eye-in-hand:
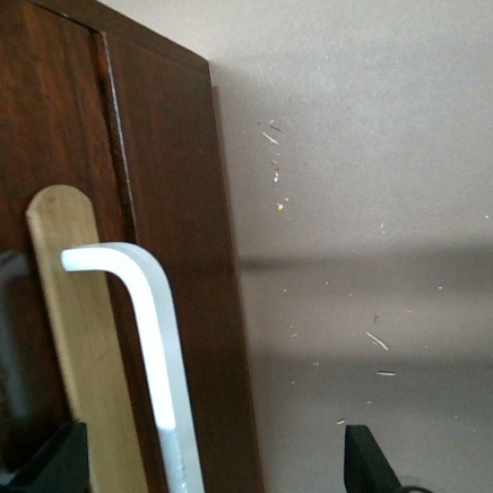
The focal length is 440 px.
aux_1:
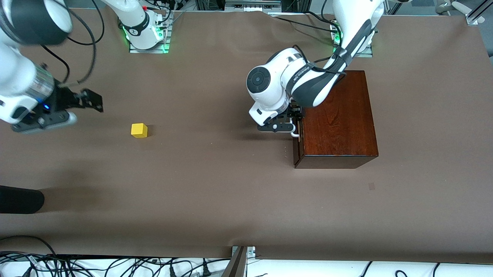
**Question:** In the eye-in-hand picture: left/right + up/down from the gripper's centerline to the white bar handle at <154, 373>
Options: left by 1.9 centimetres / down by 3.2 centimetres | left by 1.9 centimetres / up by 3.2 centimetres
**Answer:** left by 1.9 centimetres / up by 3.2 centimetres

